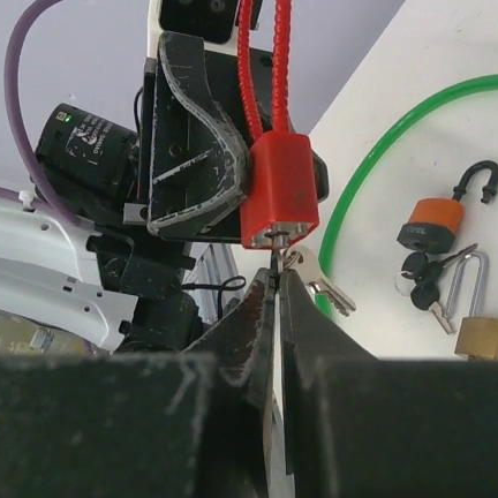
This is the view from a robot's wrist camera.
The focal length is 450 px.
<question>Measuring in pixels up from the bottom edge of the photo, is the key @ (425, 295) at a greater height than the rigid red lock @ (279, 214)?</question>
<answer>No.</answer>
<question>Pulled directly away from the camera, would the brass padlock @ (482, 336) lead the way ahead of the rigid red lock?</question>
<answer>Yes.</answer>
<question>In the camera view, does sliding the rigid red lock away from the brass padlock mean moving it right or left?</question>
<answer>Left.</answer>
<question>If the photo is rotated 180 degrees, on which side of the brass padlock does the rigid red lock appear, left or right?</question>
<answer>Right.</answer>
